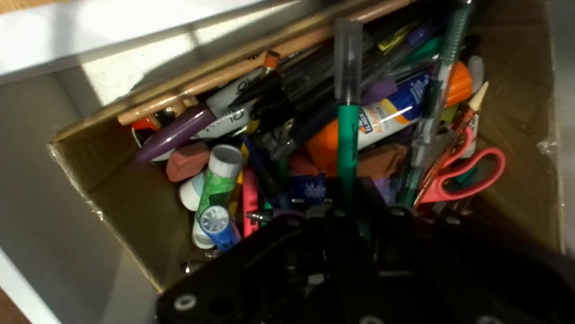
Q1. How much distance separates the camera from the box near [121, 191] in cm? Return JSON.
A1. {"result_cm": 17.6}

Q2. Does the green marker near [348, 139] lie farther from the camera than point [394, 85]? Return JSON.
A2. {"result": false}

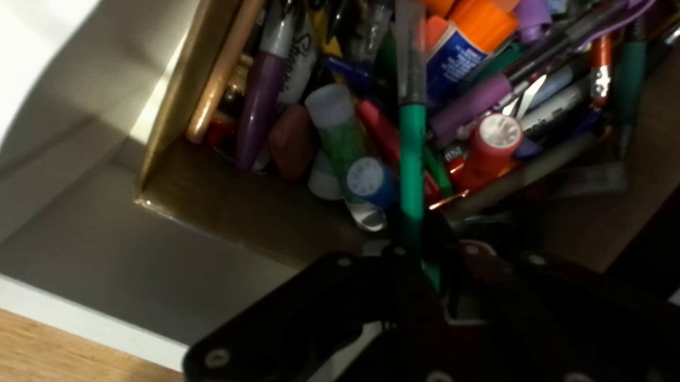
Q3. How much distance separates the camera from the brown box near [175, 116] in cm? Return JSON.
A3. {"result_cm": 13.8}

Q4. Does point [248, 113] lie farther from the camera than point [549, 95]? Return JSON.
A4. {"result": false}

